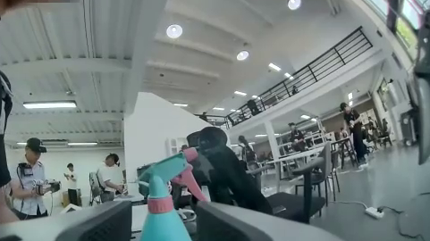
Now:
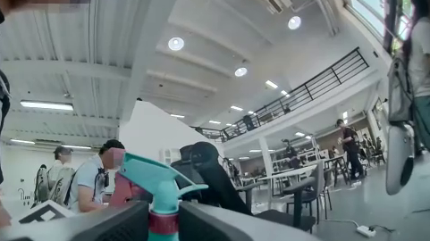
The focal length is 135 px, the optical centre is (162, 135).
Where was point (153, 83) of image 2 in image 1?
[154, 73]
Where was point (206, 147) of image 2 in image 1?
[213, 133]
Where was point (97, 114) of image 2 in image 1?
[101, 109]
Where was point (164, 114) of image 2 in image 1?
[167, 104]
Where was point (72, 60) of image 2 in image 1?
[71, 57]
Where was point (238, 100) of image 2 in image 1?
[241, 85]
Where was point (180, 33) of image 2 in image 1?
[177, 20]
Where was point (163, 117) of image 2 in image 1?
[166, 107]
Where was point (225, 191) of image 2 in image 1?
[236, 176]
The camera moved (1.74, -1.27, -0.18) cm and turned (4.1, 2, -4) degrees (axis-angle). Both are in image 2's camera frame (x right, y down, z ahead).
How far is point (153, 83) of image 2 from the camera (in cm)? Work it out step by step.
Same point in image 1: (154, 73)
Lens distortion: small
Without the rotation = (154, 73) rotated by (-4.1, -2, 4) degrees = (153, 84)
Parallax in y = 84 - 83 = 1 px, too small to triangulate
Estimated depth ≈ 626.4 cm
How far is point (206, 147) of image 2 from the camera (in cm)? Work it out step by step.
Same point in image 1: (213, 133)
Lens distortion: small
Without the rotation = (213, 133) rotated by (-4.1, -2, 4) degrees = (207, 146)
Parallax in x = 207 - 206 = 1 px, too small to triangulate
Estimated depth ≈ 81.0 cm
